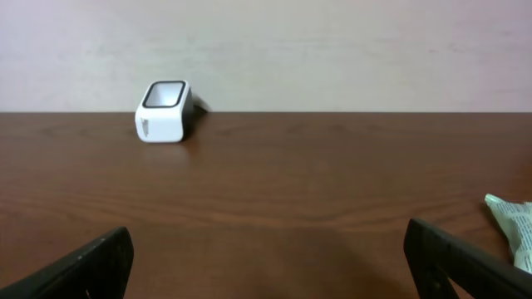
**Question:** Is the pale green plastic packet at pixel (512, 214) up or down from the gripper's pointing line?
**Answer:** Down

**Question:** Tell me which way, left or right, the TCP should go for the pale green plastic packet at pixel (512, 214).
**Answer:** Right

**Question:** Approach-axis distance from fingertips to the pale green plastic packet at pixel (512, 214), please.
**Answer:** 16.3 cm

